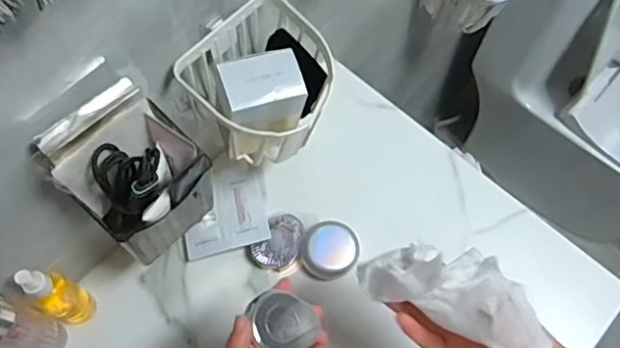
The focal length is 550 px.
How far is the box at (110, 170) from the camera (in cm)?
48.4
